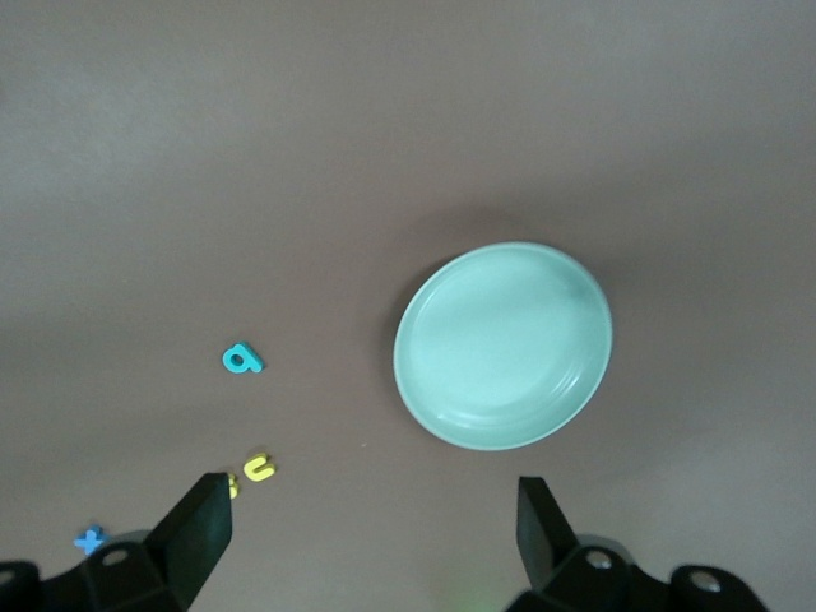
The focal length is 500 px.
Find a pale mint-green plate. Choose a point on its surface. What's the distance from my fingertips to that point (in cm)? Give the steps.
Where the fingertips would meet: at (378, 487), depth ≈ 16.4 cm
Pale mint-green plate: at (502, 349), depth ≈ 45.9 cm
Ahead = object depth - fingertip depth = 45.9 - 16.4 = 29.5 cm
Right of the fingertips ≈ 9.6 cm
Down from the fingertips ≈ -2.1 cm
Total distance = √(ahead² + right² + down²) = √(29.5² + 9.6² + (-2.1)²) = 31.1 cm
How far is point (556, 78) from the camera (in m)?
0.392
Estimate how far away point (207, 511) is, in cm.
13.3
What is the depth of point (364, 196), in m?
0.405
